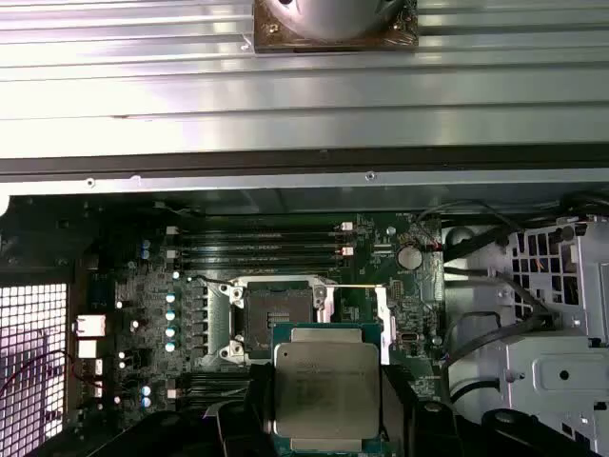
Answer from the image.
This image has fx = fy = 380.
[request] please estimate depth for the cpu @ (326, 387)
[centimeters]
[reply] 15.1
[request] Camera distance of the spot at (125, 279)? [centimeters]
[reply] 32.8
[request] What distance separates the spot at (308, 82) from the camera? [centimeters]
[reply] 36.8
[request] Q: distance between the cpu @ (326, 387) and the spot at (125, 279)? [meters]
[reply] 0.245
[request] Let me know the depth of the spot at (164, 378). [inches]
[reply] 12.6
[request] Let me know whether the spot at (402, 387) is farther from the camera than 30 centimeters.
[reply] No.
